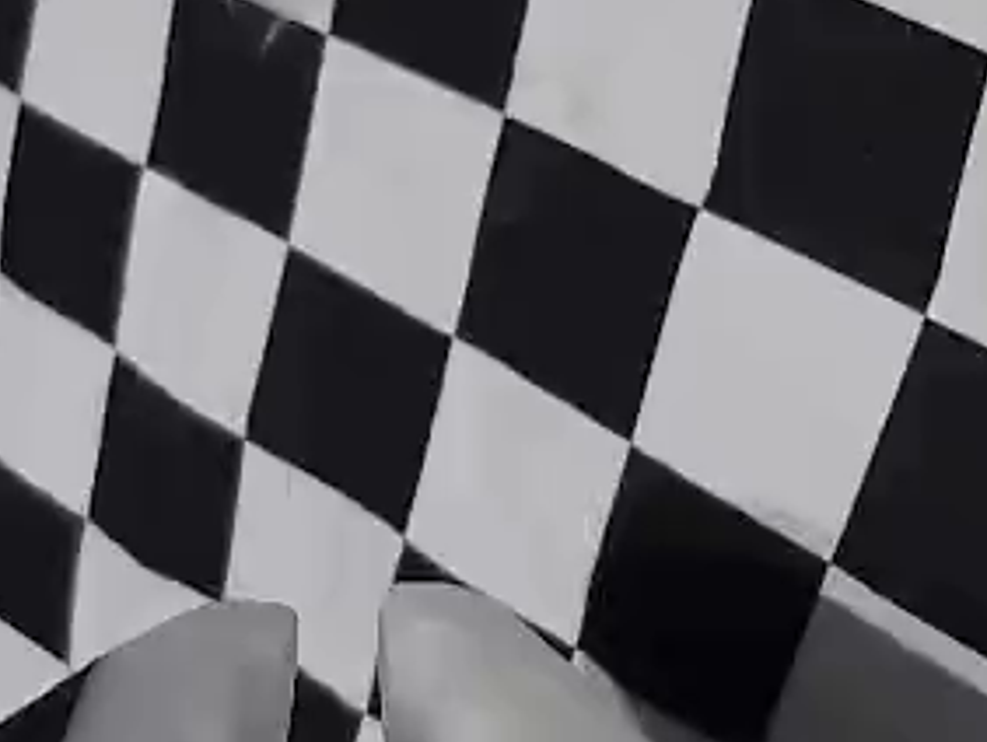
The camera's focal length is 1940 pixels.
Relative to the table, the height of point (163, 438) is 0.000 meters.
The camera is 0.121 meters above the table.
